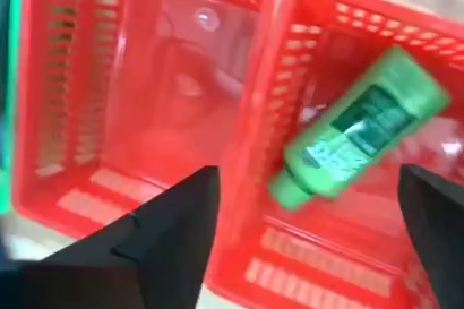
Q1. Q: lateral offset of the red basket at (146, 18) from the end effector's fingertips. (in inches) A rough figure will do.
A1. 4 inches to the left

Q2. What distance separates the red basket at (146, 18) from the camera in inches? A rough figure will do.
A2. 8 inches

